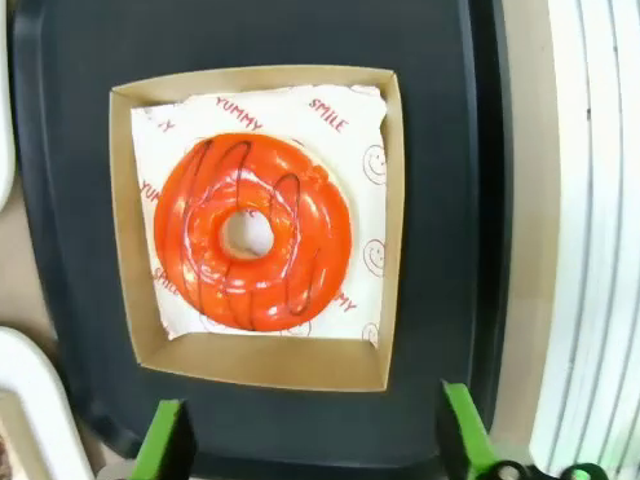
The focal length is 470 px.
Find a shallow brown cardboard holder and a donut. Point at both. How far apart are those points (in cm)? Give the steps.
Shallow brown cardboard holder: pixel (255, 361), depth ≈ 24.0 cm
Donut: pixel (272, 291), depth ≈ 21.3 cm
Offset across the image ≈ 3.9 cm
Depth offset = 24.0 − 21.3 = 2.7 cm
Total distance = √(offset across the image² + depth offset²) = √(3.9² + 2.7²) = 4.7 cm
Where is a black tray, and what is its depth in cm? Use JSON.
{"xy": [105, 18], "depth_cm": 22.4}
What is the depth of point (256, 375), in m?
0.233
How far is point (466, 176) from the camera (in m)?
0.209
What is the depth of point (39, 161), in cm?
25.5
